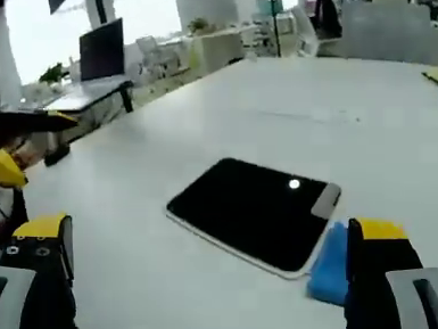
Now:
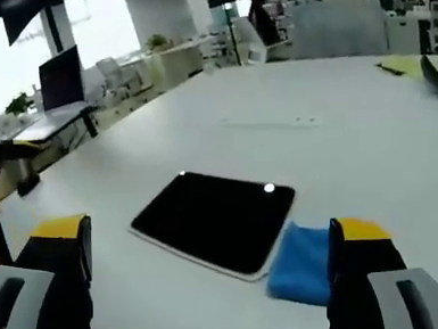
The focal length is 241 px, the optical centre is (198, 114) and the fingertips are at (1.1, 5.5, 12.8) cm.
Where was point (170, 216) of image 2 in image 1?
[208, 202]
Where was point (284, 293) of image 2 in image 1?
[324, 295]
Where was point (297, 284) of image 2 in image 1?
[337, 287]
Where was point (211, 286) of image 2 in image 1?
[246, 279]
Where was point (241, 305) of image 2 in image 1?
[277, 304]
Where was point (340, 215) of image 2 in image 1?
[366, 215]
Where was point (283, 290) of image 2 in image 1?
[323, 293]
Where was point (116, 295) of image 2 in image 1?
[148, 279]
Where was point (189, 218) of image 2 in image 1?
[229, 206]
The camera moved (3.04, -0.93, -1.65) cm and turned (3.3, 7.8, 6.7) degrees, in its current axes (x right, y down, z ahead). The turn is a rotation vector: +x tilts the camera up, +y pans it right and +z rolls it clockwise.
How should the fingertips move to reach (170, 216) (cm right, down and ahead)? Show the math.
Same point in image 1: (208, 202)
Lens distortion: too large to triangulate
Estimated depth ≈ 35.8 cm
Right of the camera ≈ -4.6 cm
Down from the camera ≈ 16.3 cm
From the fingertips = (right, down, depth) − fingertips = (-4.6, 16.3, 35.8) − (1.1, 5.5, 12.8) = (-5.7, 10.8, 23.0) cm
Would closing now pinch that exact spot? no
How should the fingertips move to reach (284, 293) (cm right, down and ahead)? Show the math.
Same point in image 1: (324, 295)
Lens distortion: too large to triangulate
Estimated depth ≈ 18.5 cm
Right of the camera ≈ 8.8 cm
Down from the camera ≈ 18.3 cm
From the fingertips = (right, down, depth) − fingertips = (8.8, 18.3, 18.5) − (1.1, 5.5, 12.8) = (7.7, 12.8, 5.7) cm
Would closing now pinch that exact spot? no
